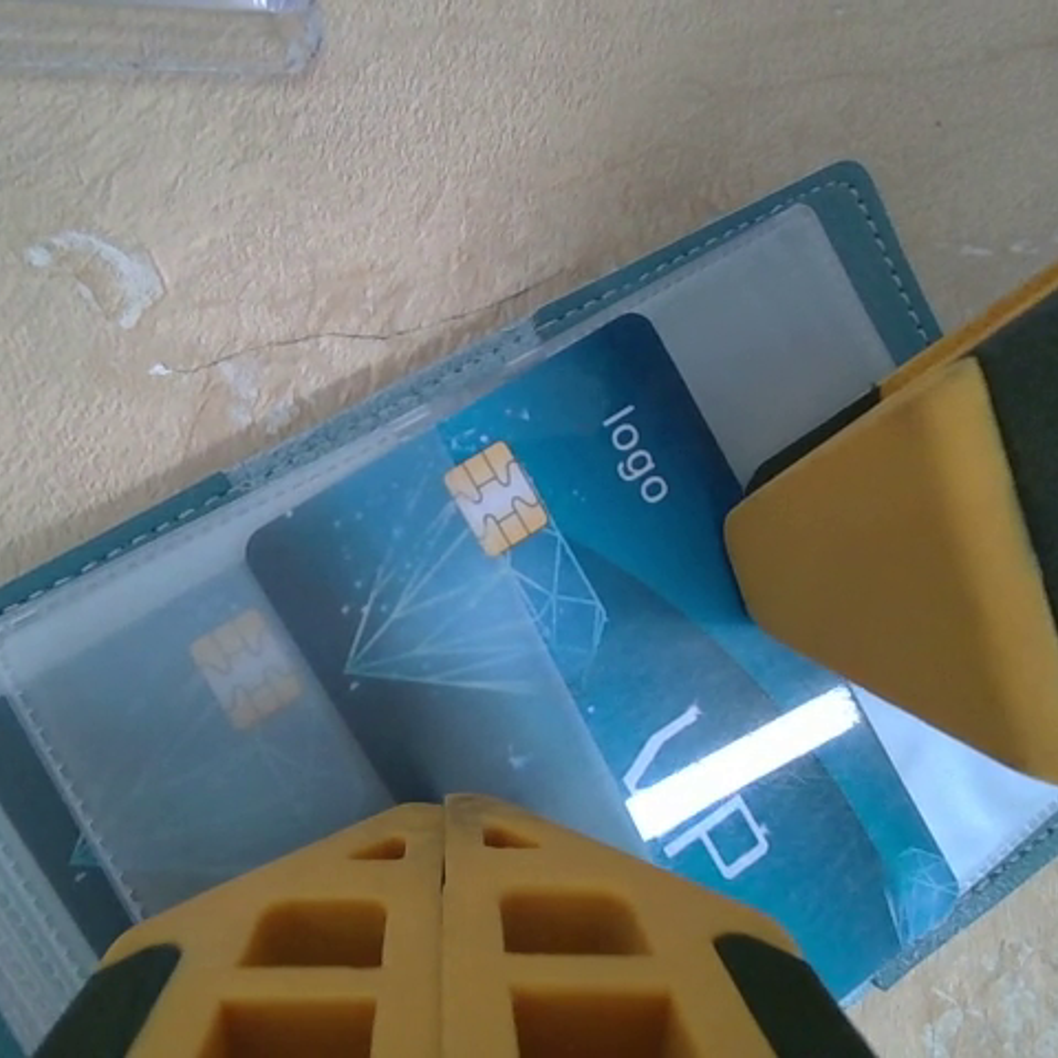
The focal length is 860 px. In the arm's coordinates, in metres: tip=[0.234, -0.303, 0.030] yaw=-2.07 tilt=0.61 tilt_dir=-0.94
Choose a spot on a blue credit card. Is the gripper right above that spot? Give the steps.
Blue credit card: pixel (596, 552)
Spot straight below the gripper: (406, 807)
Error right in the picture: about 0.018 m
Error up in the picture: about 0.032 m
Picture right, in the arm's axes = (cos(yaw), sin(yaw)) = (cos(-2.07), sin(-2.07)) = (-0.479, -0.878)
Picture up, in the arm's axes = (-sin(yaw), cos(yaw)) = (0.878, -0.479)
Move = error right * picture right + error up * picture up = 0.018 * (-0.479, -0.878) + 0.032 * (0.878, -0.479) = (0.019, -0.031) m
Goal = tip + move = (0.234, -0.303) + (0.019, -0.031) = (0.253, -0.334) m
Length of the move = sqrt(0.019^2 + (-0.031)^2) = 0.036 m
Lined up (within 0.02 m)? 0.036 >= 0.02, so no
